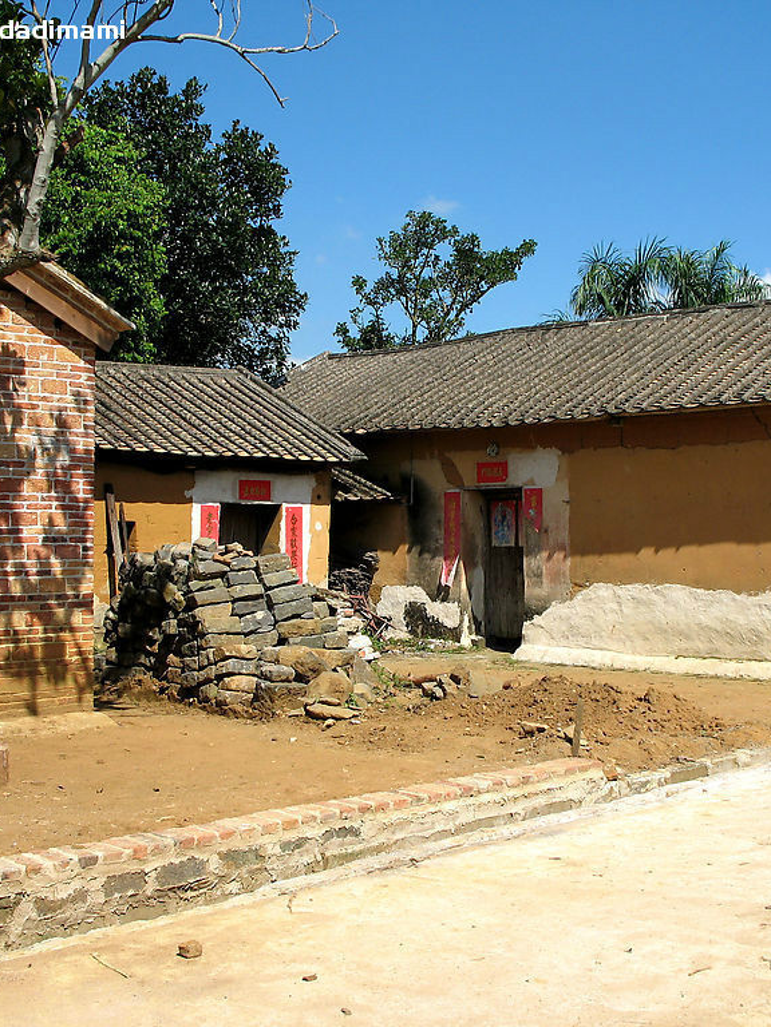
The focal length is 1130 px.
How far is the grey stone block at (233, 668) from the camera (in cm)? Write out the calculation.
Opposite edges: (215, 667), (256, 666)
Real span ≈ 38.6 cm
Apparent span = √((256 - 215)² + (667 - 666)²) = 41 px
Depth = focal length · real span / apparent span = 1130 · 38.6 / 41 = 1063.9 cm
